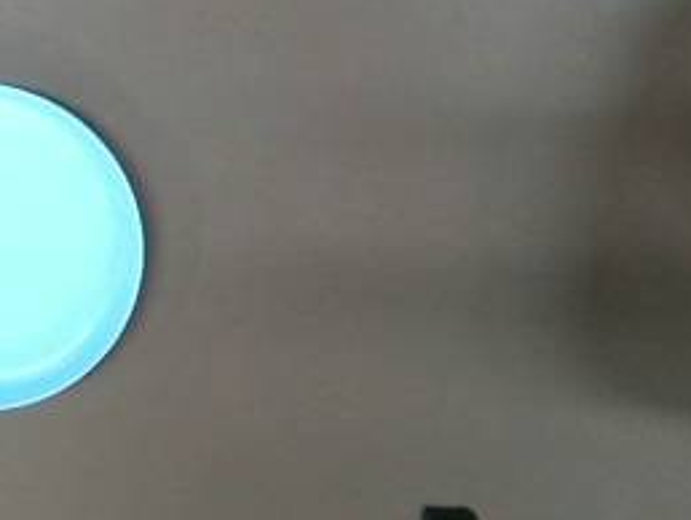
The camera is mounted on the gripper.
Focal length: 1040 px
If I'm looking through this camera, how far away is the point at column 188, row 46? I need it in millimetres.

562mm

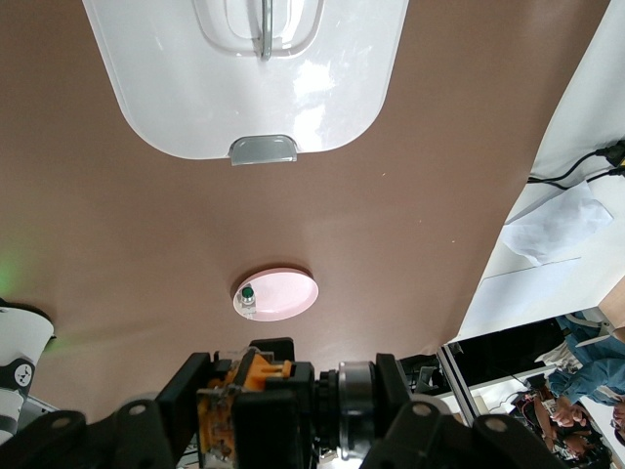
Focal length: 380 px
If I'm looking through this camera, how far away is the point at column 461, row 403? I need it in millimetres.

1168mm

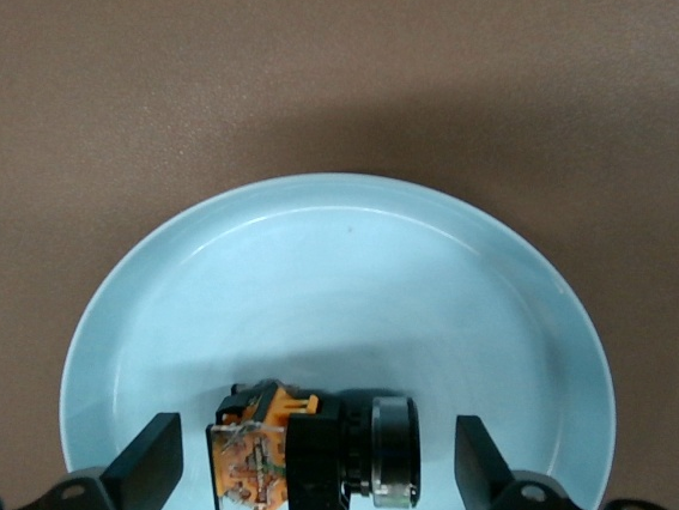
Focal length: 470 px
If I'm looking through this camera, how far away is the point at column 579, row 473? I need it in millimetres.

157mm

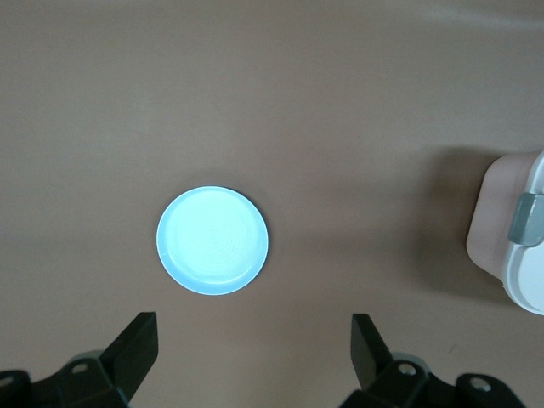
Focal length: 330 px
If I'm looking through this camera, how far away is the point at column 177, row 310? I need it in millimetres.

584mm

